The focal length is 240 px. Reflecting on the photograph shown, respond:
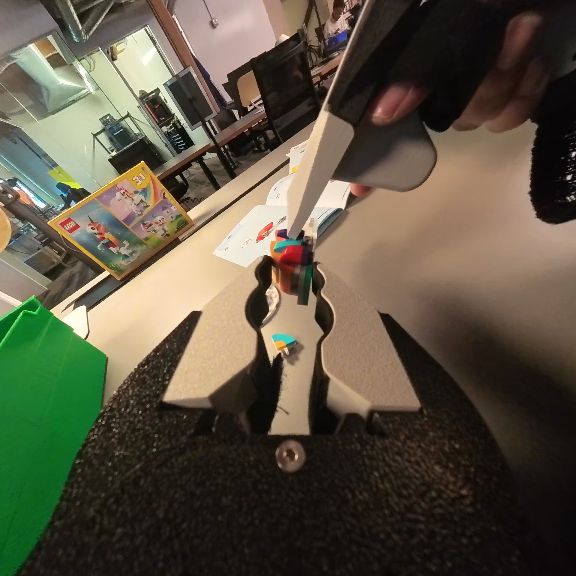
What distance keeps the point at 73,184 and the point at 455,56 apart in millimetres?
6849

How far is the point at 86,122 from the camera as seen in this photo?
4.74 meters

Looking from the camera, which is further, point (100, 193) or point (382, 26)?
point (100, 193)

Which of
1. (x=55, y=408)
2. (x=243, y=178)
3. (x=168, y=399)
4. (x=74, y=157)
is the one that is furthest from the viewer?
(x=74, y=157)

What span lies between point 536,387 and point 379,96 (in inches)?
5.98

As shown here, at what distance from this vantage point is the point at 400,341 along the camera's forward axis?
82 mm

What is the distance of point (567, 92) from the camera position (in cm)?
10.1

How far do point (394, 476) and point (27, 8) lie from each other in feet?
18.14

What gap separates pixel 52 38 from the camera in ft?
11.42

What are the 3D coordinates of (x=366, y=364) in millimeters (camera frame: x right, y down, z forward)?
(24, 23, 74)

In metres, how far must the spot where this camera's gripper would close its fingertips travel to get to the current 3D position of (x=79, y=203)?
0.47

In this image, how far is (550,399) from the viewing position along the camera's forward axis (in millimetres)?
113

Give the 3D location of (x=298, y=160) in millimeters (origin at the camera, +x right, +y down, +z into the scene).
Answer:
(22, -273, 517)

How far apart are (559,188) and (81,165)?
691.3 centimetres

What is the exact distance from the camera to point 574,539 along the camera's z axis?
0.284 ft

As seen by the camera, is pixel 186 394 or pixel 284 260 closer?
pixel 186 394

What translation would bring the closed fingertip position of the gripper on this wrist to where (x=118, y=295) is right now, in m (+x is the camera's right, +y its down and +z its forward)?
(-0.311, 0.029, 0.290)

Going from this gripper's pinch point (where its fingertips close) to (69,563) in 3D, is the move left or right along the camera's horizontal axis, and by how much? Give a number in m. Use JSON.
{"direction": "left", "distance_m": 0.034}

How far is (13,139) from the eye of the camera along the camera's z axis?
4383 mm

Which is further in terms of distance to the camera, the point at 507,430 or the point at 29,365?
the point at 29,365

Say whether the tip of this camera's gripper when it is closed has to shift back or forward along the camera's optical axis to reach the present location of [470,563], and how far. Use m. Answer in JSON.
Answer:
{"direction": "back", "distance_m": 0.115}

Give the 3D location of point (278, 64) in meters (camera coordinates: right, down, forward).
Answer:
(-0.065, -1.588, 1.718)

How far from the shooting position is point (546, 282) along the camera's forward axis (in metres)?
0.15

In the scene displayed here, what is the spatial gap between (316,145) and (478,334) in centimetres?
14.2

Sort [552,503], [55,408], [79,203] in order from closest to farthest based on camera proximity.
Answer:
1. [552,503]
2. [55,408]
3. [79,203]

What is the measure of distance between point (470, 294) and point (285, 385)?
0.14 meters

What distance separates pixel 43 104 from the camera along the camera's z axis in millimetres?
4368
